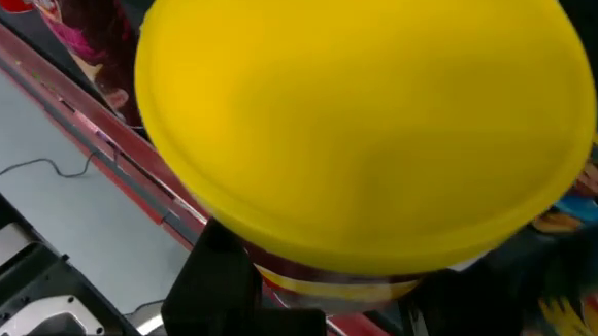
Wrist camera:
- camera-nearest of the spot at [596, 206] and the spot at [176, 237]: spot at [596, 206]
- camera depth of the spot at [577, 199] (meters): 0.26
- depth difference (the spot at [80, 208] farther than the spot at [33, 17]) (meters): 0.82
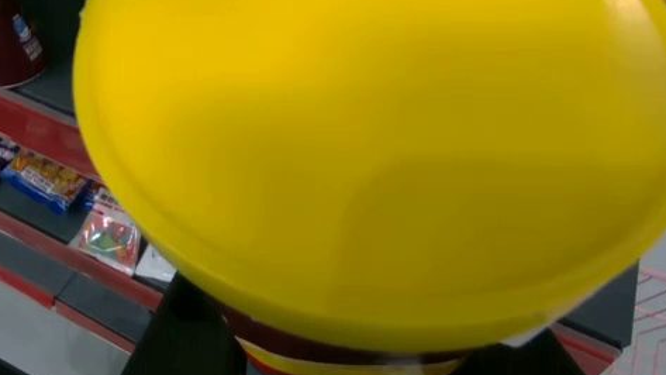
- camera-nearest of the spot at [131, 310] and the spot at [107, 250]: spot at [107, 250]
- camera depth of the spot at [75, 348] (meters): 1.10
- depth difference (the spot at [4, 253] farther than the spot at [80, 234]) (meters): 0.39
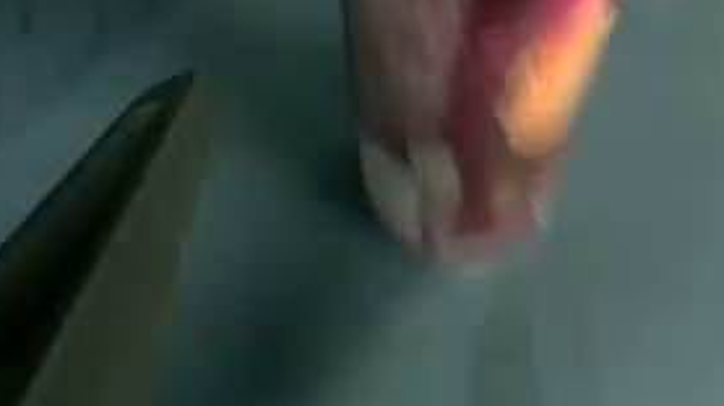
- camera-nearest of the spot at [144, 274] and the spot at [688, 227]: spot at [144, 274]
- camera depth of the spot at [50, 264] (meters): 0.10
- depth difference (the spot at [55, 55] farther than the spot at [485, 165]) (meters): 0.08
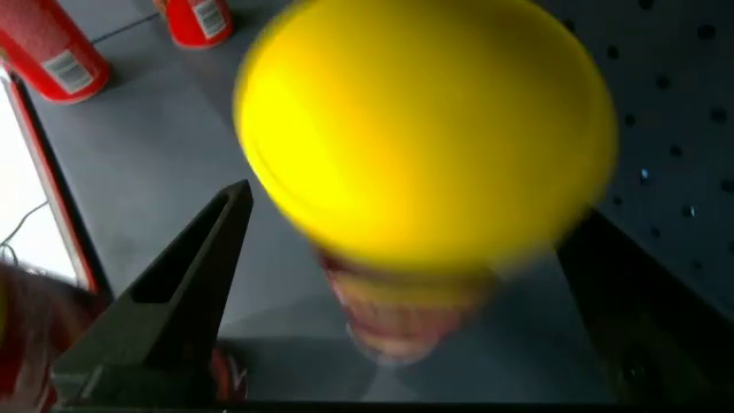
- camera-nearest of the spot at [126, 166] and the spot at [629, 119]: spot at [629, 119]
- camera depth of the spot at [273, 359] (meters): 0.24
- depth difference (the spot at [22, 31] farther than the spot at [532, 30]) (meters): 0.23
